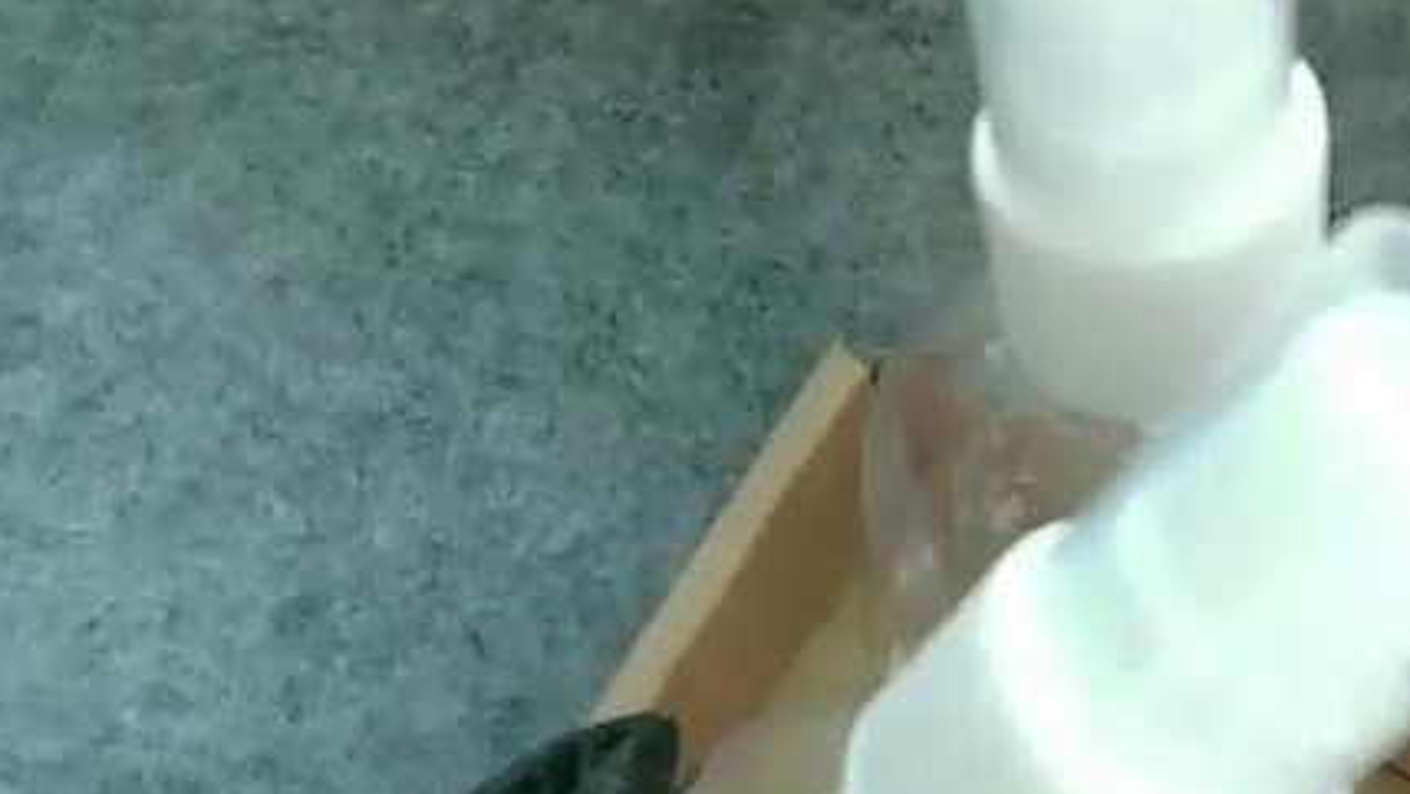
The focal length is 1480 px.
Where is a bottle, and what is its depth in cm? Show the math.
Position in the image: (1151, 136)
Edges: (969, 164), (1326, 201)
Apparent size = √((1326 − 969)² + (201 − 164)²) = 359 px
Physical size ≈ 2.2 cm
Distance = focal length × physical size ÷ apparent size = 1480 × 2.2 ÷ 359 = 9.1 cm
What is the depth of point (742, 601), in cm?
17.1
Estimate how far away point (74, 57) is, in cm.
24.6
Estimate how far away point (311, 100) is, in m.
0.24
